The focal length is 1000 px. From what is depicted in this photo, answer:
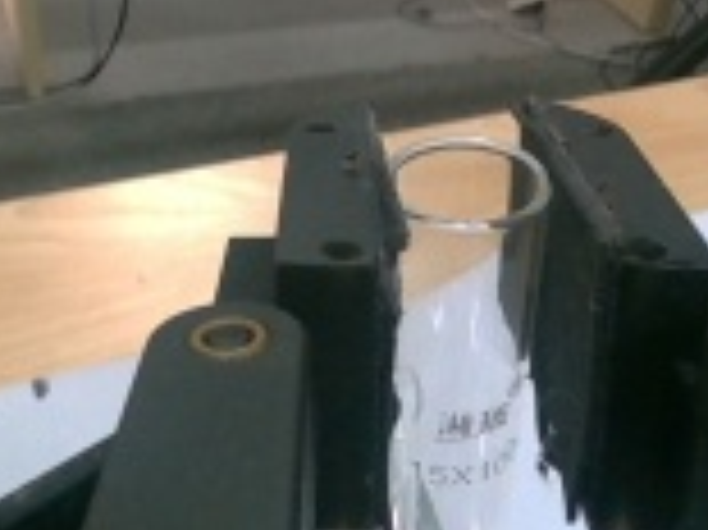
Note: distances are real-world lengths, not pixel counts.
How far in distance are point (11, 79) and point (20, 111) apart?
11.3 centimetres

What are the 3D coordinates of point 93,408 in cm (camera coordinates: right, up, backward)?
(-6.9, -3.7, -26.6)

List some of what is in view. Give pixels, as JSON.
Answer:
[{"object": "clear glass test tube", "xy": [454, 331]}]

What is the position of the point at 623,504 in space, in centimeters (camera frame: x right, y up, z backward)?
(2.3, -2.0, -8.6)

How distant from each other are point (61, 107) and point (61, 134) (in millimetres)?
75

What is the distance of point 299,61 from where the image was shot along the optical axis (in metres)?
1.683

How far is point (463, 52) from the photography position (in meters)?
1.754

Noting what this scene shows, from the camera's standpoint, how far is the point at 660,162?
416 millimetres

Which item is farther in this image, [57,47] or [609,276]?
[57,47]

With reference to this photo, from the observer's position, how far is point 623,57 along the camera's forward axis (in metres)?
1.797

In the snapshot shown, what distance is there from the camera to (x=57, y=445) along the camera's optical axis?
0.256m

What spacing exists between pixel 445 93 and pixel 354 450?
5.230ft

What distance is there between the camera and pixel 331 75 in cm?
165.8

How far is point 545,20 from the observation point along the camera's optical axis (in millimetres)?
1887

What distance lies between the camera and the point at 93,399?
0.878 feet

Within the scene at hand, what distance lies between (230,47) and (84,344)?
145.0 cm
